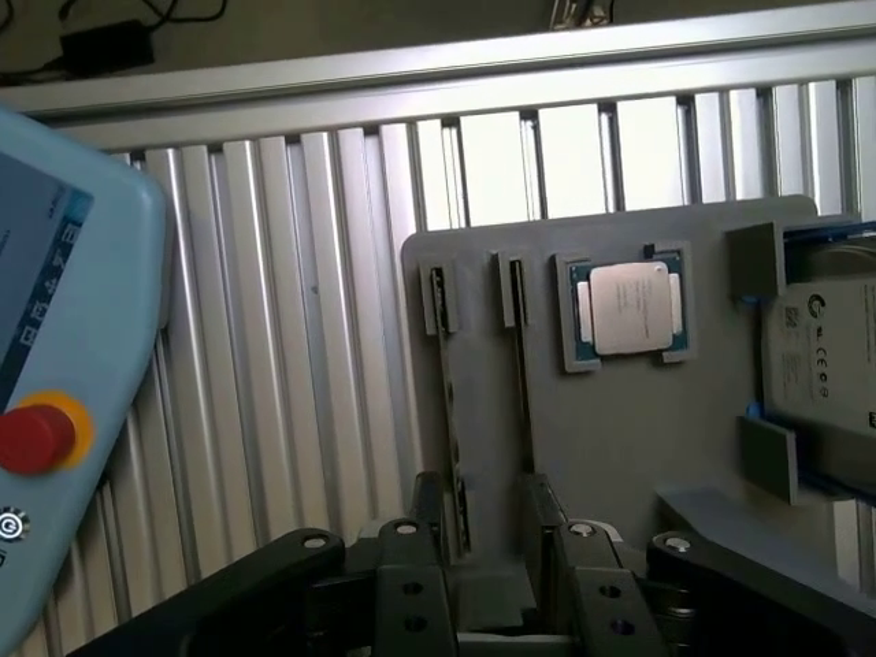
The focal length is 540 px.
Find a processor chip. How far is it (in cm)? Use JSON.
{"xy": [631, 293], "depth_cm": 25.5}
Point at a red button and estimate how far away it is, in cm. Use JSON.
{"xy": [37, 437], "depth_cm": 22.8}
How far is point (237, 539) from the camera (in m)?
0.285
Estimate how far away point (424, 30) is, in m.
1.108
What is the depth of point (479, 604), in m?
0.255
